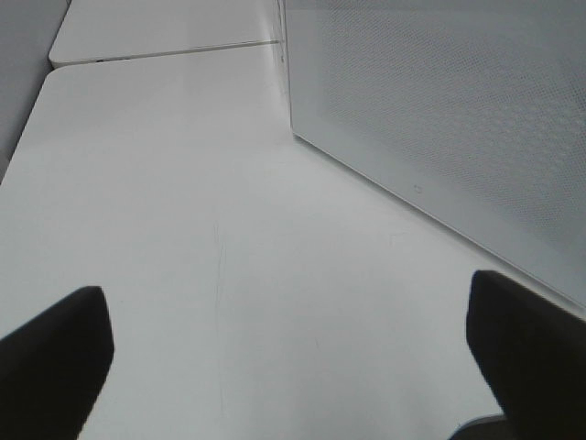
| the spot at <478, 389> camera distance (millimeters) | 338 |
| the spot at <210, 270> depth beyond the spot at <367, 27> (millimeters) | 61 |
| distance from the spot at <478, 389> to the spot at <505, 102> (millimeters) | 208 |
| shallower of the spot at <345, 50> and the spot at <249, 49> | spot at <345, 50> |
